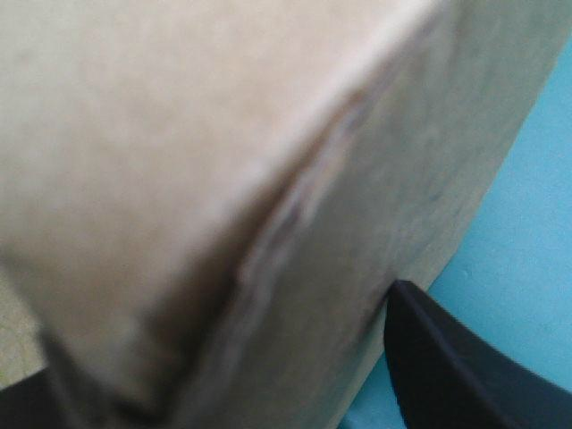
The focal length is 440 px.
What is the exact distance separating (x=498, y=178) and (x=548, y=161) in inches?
0.85

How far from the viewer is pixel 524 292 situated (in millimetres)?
189

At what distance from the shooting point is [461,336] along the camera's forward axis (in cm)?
8.9

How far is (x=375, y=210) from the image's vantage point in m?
0.073

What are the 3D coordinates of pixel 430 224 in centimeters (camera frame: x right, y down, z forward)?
(3.7, 0.8, 11.3)

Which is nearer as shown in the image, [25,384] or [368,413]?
[25,384]

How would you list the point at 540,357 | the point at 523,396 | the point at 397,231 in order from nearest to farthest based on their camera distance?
the point at 523,396 < the point at 397,231 < the point at 540,357

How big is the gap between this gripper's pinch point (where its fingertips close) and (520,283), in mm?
120

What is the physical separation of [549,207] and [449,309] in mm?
62

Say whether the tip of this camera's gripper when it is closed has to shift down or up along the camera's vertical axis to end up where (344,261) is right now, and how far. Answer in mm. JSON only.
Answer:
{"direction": "up", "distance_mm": 21}

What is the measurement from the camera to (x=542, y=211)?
7.65 inches

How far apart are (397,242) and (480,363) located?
0.090 ft

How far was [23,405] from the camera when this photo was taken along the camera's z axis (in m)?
0.063

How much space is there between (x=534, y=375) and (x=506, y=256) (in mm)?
130

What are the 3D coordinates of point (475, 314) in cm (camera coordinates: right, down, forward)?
(8.3, 5.2, 19.3)

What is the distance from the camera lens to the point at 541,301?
0.611 feet

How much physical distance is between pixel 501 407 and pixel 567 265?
14.8 cm

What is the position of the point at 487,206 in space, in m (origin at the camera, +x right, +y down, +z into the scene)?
(0.092, 0.006, 0.202)

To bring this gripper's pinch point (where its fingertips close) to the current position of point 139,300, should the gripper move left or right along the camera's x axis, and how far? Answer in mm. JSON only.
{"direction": "left", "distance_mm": 19}

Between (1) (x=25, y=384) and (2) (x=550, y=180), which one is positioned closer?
(1) (x=25, y=384)

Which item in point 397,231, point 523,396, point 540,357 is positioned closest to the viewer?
point 523,396

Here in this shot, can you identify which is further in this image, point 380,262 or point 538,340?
point 538,340

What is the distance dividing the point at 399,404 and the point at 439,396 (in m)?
0.027

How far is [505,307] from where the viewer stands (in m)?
0.190

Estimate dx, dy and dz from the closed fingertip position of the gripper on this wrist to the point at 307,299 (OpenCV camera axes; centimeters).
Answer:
(0.2, -1.5, -5.2)

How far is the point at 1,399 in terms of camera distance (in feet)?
0.216

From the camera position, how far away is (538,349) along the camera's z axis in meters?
0.183
